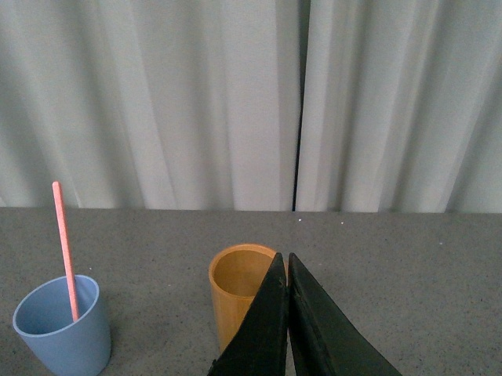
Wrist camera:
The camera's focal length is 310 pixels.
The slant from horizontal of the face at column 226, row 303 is 90°.
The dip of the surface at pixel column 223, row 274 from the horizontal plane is 75°.
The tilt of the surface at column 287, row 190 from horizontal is 89°.
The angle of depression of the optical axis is 29°.
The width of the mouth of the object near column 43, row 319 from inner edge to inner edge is 72 mm.
